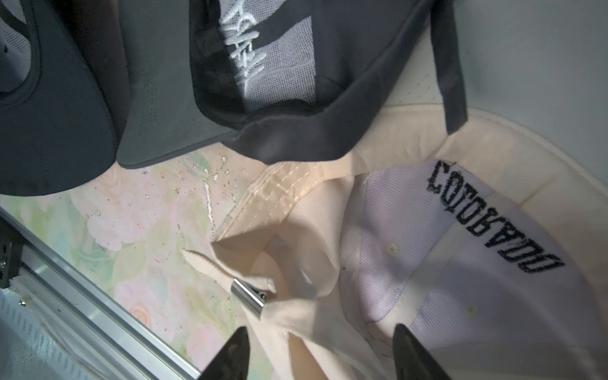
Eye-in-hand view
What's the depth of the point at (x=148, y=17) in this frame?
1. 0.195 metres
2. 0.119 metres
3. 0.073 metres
1
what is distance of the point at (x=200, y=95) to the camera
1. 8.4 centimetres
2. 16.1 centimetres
2
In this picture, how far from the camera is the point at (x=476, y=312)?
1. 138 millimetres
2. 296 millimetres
1
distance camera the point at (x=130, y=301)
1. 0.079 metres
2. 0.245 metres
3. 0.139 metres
2
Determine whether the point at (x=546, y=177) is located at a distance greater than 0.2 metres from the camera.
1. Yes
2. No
2
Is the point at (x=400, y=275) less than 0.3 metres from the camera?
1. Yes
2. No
1
